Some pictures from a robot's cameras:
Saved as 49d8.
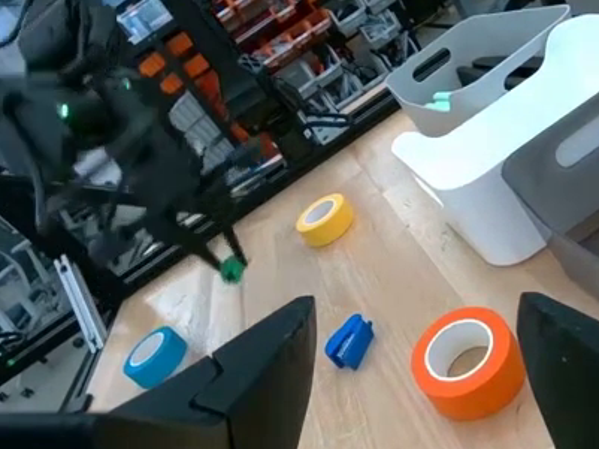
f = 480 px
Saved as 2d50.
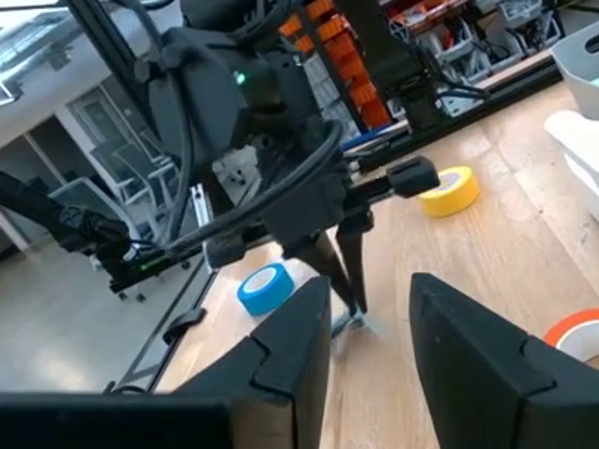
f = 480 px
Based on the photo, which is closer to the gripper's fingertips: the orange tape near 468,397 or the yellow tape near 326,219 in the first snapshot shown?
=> orange tape
